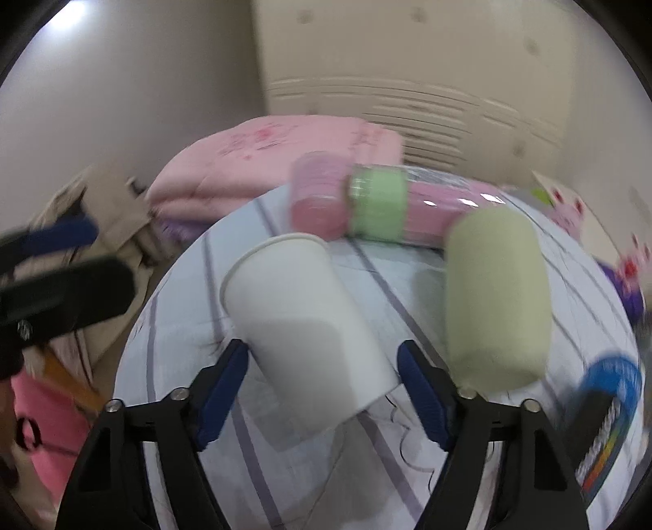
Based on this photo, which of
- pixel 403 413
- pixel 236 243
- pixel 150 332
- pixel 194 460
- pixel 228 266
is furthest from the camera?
pixel 236 243

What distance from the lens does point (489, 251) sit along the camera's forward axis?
0.122m

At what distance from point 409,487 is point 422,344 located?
91 mm

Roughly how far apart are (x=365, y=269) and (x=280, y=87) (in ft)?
6.759

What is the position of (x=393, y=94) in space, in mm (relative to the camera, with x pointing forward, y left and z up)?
(1339, -495, 1272)

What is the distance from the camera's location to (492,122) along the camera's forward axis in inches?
45.81

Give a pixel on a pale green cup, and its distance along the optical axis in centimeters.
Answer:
(495,294), 10.8 centimeters

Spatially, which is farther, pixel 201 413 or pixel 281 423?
pixel 281 423

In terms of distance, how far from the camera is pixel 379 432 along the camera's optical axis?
0.381 ft

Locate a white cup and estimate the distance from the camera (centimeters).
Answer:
[302,325], 9.2 centimeters

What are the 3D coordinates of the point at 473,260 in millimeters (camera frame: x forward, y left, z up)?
(130, -90, 11)

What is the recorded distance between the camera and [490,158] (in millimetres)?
1353

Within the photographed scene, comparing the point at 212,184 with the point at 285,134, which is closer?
the point at 212,184

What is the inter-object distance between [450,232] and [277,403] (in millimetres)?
166

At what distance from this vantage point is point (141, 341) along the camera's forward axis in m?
0.157

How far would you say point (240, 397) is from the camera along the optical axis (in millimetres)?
133

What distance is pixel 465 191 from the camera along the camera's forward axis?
0.547 feet

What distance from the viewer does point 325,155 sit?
0.217m

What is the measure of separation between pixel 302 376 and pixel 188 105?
9.053 feet
